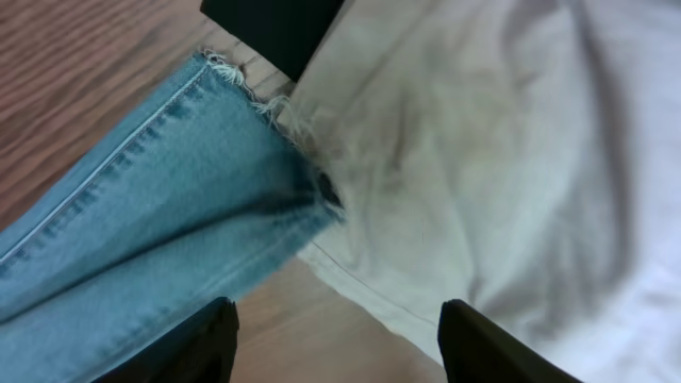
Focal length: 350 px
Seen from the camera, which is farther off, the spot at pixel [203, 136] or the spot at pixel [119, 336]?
spot at pixel [119, 336]
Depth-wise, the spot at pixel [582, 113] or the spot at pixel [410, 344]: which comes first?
spot at pixel [582, 113]
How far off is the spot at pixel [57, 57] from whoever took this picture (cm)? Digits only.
17.7
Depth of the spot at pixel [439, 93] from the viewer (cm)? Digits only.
17.5
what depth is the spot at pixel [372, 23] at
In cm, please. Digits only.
16.1
